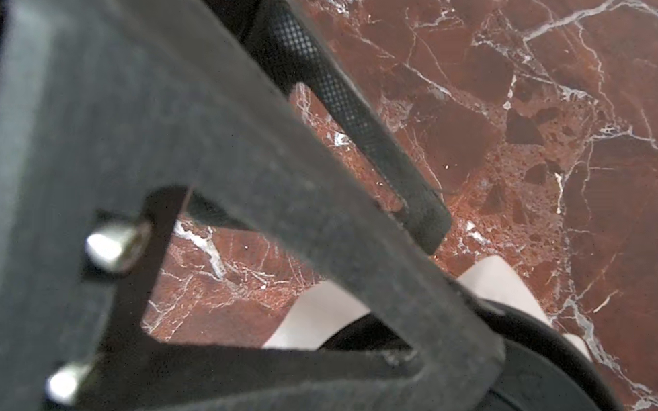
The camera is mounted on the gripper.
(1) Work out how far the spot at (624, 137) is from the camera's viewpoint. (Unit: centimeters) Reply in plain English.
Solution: Seen from the camera, the spot at (624, 137) lies at a depth of 27.9 cm.
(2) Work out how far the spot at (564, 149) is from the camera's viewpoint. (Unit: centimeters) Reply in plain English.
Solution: Seen from the camera, the spot at (564, 149) lies at a depth of 28.7 cm.
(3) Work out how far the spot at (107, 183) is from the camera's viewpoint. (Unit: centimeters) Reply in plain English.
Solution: Seen from the camera, the spot at (107, 183) lies at a depth of 5.6 cm.
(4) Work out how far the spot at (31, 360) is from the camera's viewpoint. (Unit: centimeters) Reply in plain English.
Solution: Seen from the camera, the spot at (31, 360) lies at a depth of 6.4 cm.
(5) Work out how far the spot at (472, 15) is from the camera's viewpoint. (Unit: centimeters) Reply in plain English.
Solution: Seen from the camera, the spot at (472, 15) lies at a depth of 34.0 cm.
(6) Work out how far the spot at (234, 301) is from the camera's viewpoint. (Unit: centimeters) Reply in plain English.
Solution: Seen from the camera, the spot at (234, 301) lies at a depth of 30.7 cm.
